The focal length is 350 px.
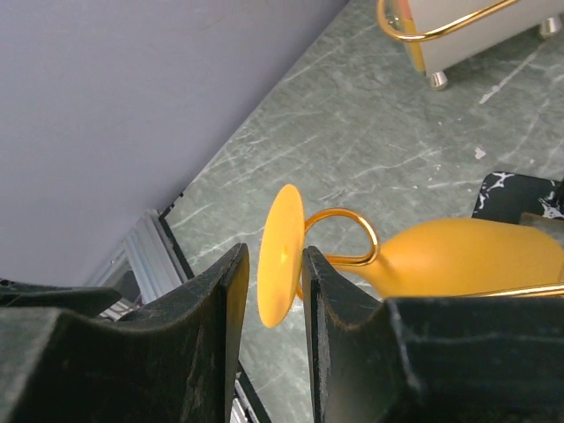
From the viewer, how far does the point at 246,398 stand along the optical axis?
49.3 centimetres

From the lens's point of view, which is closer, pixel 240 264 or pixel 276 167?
pixel 240 264

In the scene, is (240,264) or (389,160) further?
(389,160)

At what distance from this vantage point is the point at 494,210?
37.2cm

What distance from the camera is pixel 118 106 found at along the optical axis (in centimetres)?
50.2

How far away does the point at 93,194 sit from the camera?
0.584m

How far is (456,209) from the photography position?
16.11 inches

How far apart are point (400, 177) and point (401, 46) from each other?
0.644ft

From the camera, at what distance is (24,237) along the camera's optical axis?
1.861 feet

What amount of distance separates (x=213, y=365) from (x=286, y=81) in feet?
1.847

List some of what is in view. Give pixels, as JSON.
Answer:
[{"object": "wine glass", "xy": [458, 256]}]

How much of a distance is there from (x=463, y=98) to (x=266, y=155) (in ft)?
0.975

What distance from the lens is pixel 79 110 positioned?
476mm

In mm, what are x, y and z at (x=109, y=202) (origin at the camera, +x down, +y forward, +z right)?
(-12, 616, -320)

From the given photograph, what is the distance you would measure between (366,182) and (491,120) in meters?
0.166

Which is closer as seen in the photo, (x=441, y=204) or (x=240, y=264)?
(x=240, y=264)

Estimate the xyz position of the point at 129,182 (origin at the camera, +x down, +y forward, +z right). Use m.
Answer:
(-0.046, 0.609, -0.282)

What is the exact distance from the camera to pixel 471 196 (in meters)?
0.403
